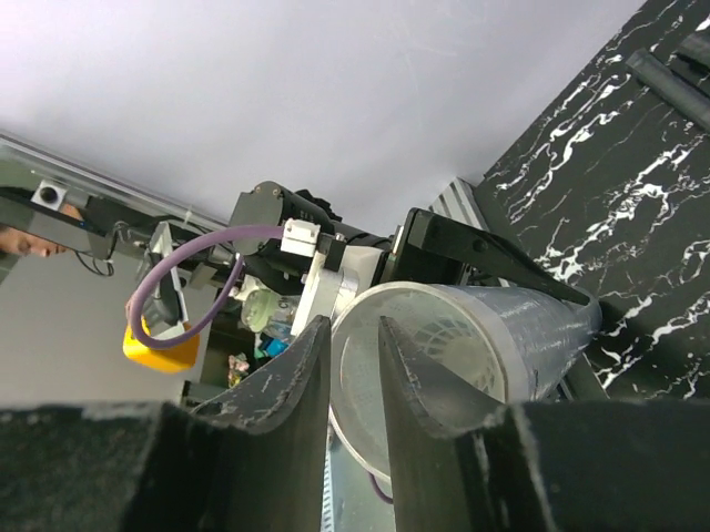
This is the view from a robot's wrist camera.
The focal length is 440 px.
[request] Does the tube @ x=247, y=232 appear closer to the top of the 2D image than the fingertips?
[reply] yes
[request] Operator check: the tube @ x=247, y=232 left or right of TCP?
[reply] left
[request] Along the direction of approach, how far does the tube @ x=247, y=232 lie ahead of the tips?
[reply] 9.8 centimetres
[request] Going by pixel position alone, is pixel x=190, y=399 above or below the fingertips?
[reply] below
